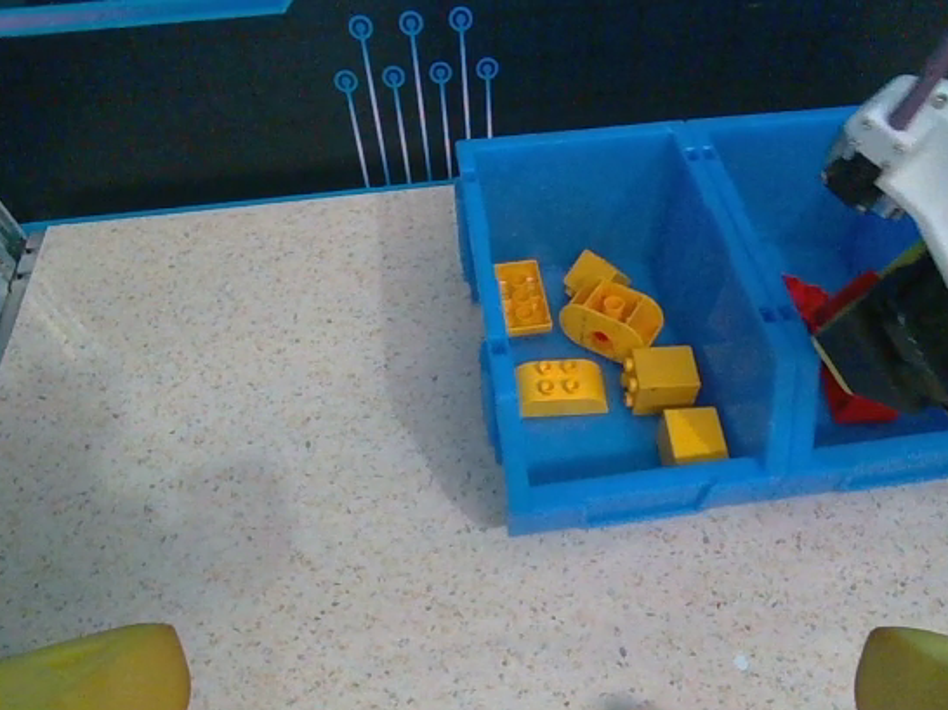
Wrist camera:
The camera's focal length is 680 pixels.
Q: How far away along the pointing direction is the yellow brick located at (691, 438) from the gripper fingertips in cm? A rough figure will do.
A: 29
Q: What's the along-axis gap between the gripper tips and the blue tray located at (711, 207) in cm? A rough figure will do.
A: 35
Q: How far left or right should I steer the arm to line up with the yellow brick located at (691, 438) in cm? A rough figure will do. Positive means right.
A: 10
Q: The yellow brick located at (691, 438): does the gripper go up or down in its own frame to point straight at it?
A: down
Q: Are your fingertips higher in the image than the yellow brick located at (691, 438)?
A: no
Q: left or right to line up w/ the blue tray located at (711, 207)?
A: right
